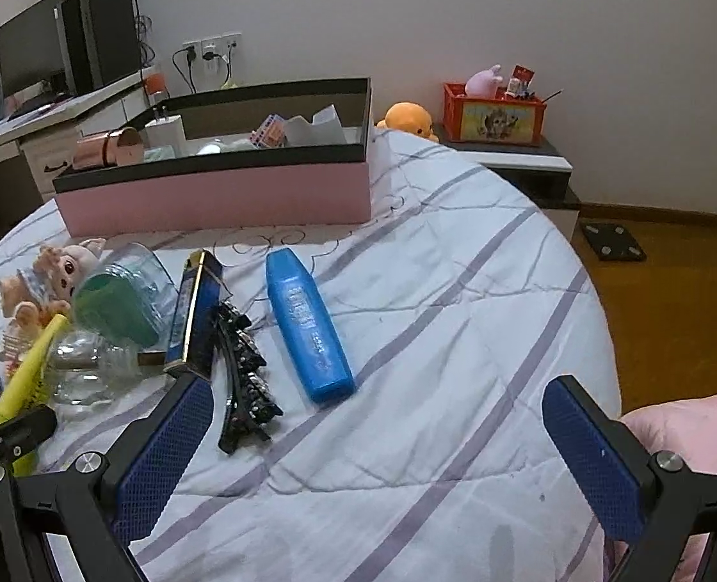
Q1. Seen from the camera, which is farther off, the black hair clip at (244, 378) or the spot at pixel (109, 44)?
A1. The spot at pixel (109, 44).

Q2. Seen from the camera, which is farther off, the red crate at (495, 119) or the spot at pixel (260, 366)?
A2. The red crate at (495, 119).

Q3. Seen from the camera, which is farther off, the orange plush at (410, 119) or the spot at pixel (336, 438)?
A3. The orange plush at (410, 119).

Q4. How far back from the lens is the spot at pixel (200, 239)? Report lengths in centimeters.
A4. Roughly 26.9 centimeters.

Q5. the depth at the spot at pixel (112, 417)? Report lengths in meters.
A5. Roughly 0.157 meters.

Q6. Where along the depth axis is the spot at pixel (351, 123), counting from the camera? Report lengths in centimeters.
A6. Roughly 42.8 centimeters.

